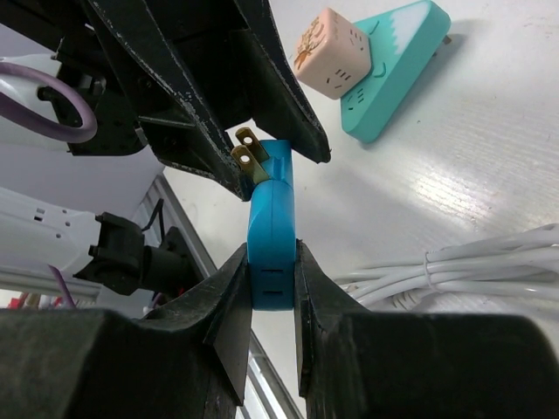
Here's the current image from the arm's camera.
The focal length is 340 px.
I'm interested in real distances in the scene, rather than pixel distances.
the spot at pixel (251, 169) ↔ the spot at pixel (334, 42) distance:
9 inches
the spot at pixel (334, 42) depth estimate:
12 inches
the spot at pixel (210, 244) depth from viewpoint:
20 inches
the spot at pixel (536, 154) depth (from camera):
10 inches
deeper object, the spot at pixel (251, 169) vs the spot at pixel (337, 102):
the spot at pixel (337, 102)
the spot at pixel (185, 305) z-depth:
3 inches
